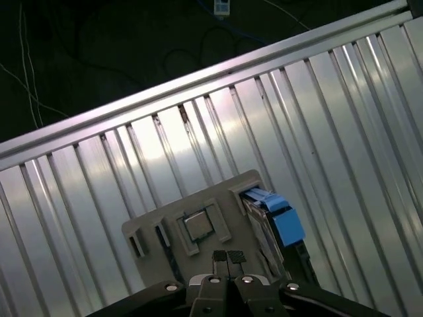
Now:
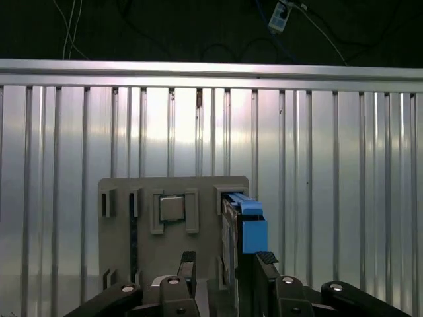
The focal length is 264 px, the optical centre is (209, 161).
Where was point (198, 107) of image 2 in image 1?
[185, 122]
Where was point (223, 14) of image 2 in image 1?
[168, 20]
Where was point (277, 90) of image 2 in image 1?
[252, 78]
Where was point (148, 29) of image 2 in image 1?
[103, 61]
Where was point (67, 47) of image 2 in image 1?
[33, 108]
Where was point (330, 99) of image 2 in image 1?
[304, 67]
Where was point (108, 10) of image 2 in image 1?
[59, 58]
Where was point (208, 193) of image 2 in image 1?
[226, 198]
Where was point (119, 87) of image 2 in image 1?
[105, 132]
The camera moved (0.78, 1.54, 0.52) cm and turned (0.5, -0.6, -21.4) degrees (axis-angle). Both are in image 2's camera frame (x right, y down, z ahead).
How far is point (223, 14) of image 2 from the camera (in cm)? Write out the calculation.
Match in image 1: (168, 20)
Lens distortion: small
Corrected for the turn = (168, 20) rotated by (-0.5, 0.6, 21.4) degrees = (224, 18)
Parallax in y = 18 − 14 = 4 px, too small to triangulate
Depth by eye ≈ 122.0 cm
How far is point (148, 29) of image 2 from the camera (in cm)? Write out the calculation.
Match in image 1: (103, 61)
Lens distortion: small
Corrected for the turn = (103, 61) rotated by (-0.5, 0.6, 21.4) degrees = (150, 33)
Parallax in y = 33 − 29 = 4 px, too small to triangulate
Depth by eye ≈ 120.7 cm
